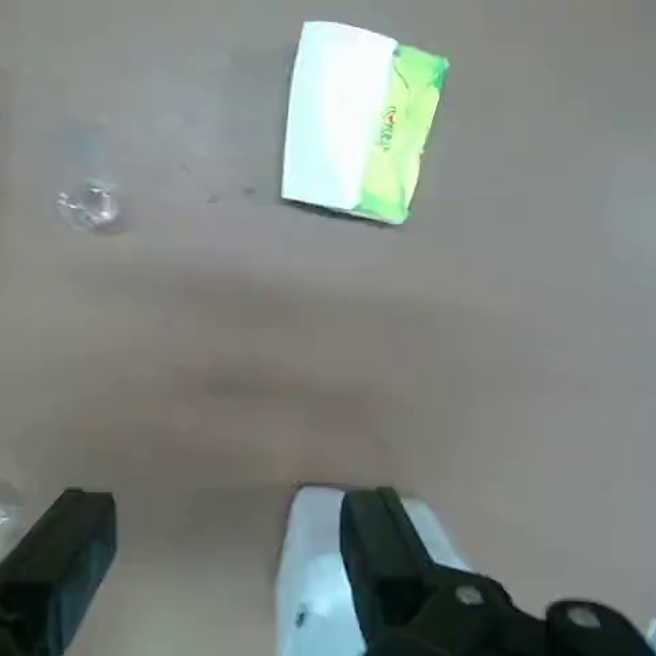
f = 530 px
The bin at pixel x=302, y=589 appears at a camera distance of 0.44 m.
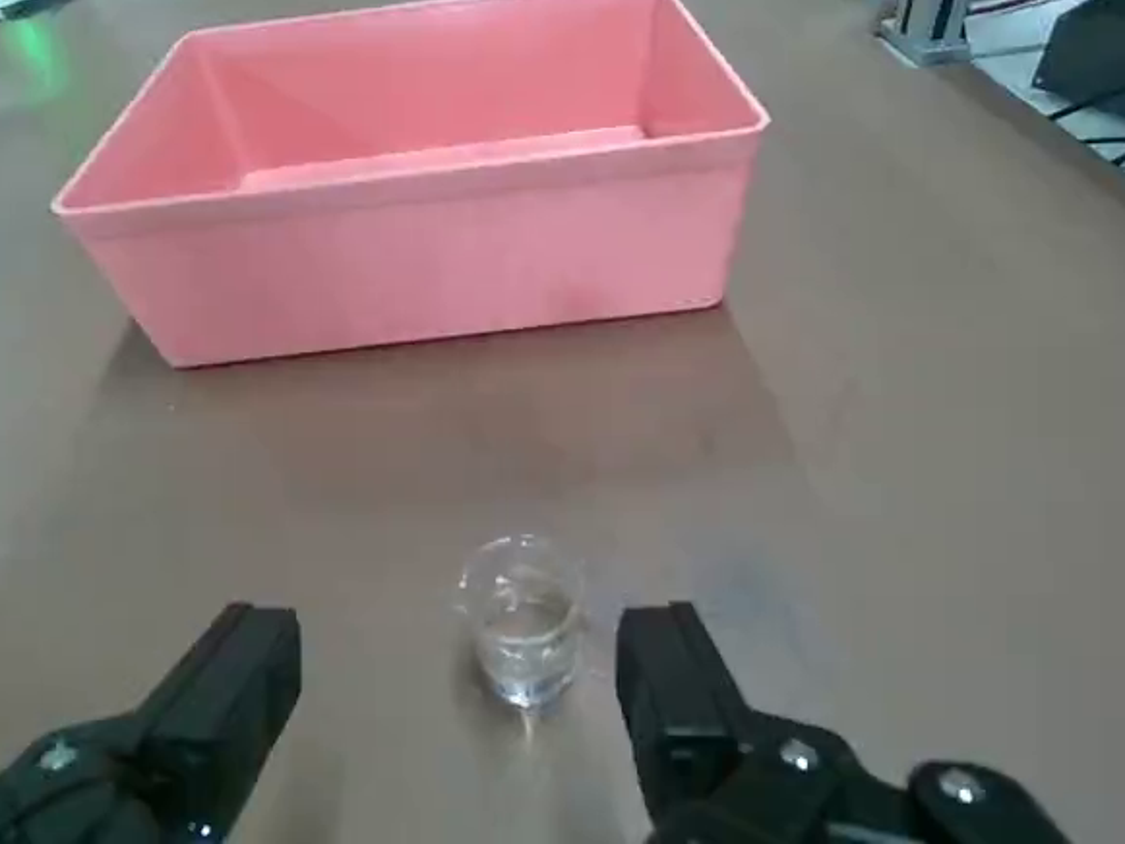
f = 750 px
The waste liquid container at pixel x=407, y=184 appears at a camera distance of 0.32 m.
